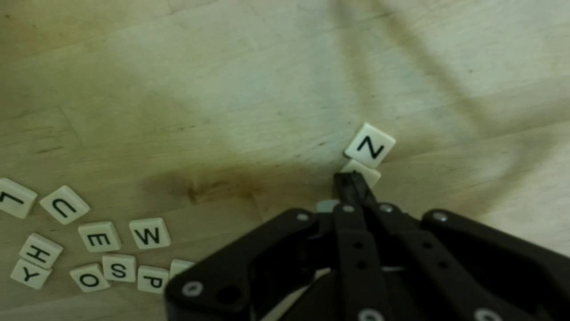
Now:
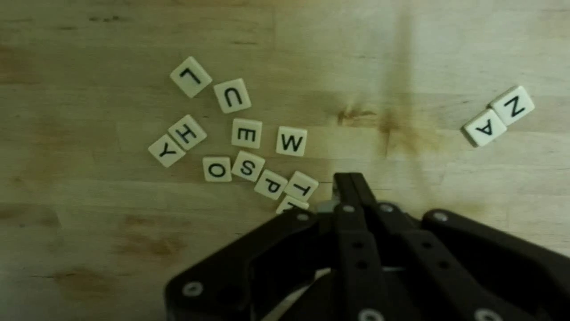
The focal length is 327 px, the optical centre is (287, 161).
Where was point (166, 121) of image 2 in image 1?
[17, 245]
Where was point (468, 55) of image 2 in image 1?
[297, 94]
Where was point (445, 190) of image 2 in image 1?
hidden
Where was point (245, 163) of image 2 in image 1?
[113, 267]
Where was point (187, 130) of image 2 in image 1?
[37, 250]
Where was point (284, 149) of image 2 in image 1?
[145, 243]
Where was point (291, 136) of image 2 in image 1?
[145, 230]
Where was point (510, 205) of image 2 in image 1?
hidden
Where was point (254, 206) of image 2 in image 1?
[151, 302]
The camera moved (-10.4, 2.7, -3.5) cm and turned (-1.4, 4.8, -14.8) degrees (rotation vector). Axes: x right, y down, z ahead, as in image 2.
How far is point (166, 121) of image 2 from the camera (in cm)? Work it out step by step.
In image 1: (17, 245)
Lens distortion: small
Without the rotation = (17, 245) rotated by (1.4, -4.8, 14.8) degrees = (-44, 162)
Parallax in x = -44 − 166 = -210 px
Pixels from centre = -44 − 287 = -331 px
Depth = (focal length × move right − pixels from centre × move ahead) ÷ parallax = (327 × (-10.4) − (-331) × (-3.5)) ÷ (-210) = (-3400.8 − 1158.5) ÷ (-210) = -4559.3 ÷ (-210) = 21.7 cm
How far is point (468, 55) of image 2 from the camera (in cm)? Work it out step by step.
In image 1: (297, 94)
Lens distortion: small
Without the rotation = (297, 94) rotated by (1.4, -4.8, 14.8) degrees = (288, 87)
Parallax in x = 288 − 468 = -180 px
Pixels from centre = 288 − 287 = 1 px
Depth = (focal length × move right − pixels from centre × move ahead) ÷ parallax = (327 × (-10.4) − 1 × (-3.5)) ÷ (-180) = (-3400.8 − (-3.5)) ÷ (-180) = -3397.3 ÷ (-180) = 18.9 cm
